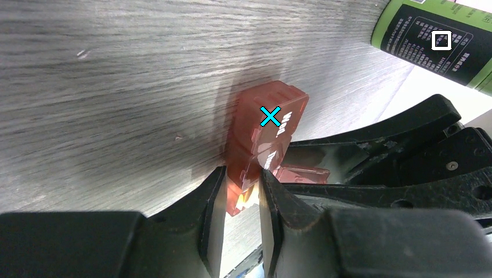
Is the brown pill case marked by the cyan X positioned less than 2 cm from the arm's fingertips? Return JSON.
{"result": false}
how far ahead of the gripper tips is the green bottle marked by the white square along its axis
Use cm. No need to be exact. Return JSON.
{"result_cm": 9}
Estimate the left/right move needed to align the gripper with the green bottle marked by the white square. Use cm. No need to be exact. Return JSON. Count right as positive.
{"right_cm": 15}
